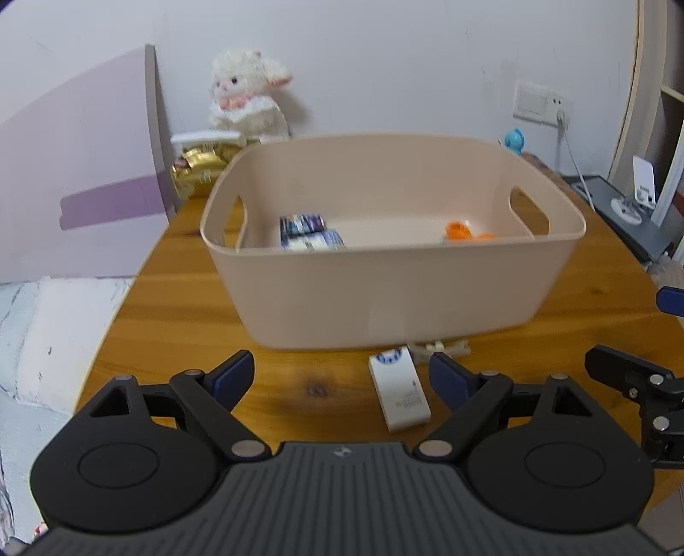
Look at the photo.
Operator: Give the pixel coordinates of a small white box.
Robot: x=400, y=387
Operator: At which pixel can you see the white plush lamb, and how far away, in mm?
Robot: x=248, y=96, 479 mm
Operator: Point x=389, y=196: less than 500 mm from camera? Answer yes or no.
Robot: Yes.
